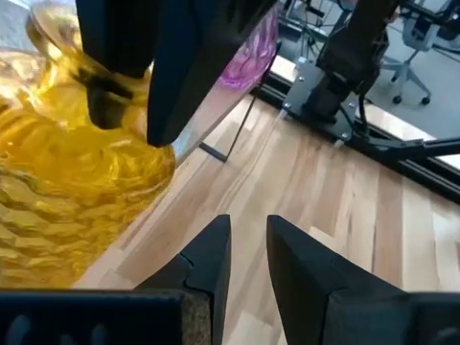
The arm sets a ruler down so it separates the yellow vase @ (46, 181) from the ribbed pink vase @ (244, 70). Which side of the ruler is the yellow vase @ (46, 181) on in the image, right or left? left
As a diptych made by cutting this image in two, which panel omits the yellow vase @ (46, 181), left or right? right
